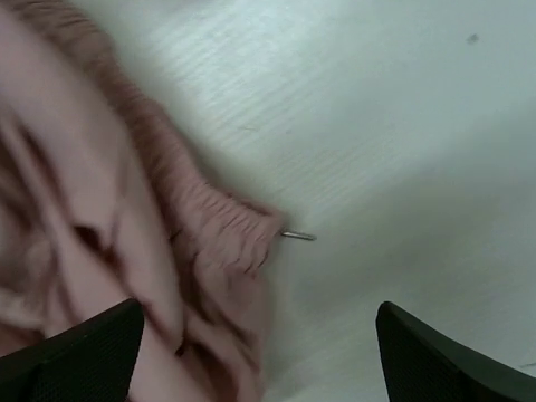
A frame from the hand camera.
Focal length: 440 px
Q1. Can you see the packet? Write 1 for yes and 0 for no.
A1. 0

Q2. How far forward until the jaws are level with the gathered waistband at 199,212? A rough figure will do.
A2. About 58 mm, forward only.

